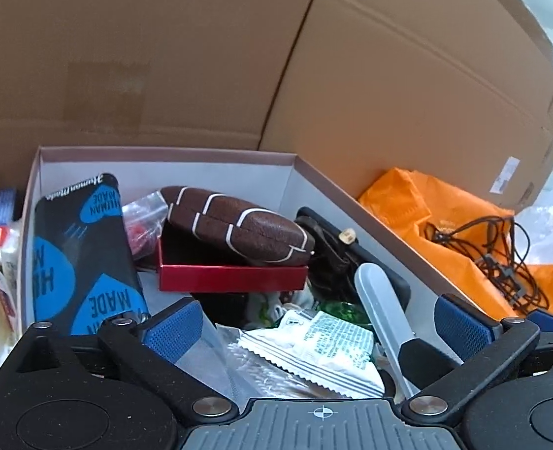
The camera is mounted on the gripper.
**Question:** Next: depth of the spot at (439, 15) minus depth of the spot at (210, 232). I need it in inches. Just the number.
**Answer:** 4.9

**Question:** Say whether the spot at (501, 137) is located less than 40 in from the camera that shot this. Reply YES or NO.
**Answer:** YES

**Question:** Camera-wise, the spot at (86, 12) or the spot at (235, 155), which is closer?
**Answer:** spot at (86, 12)

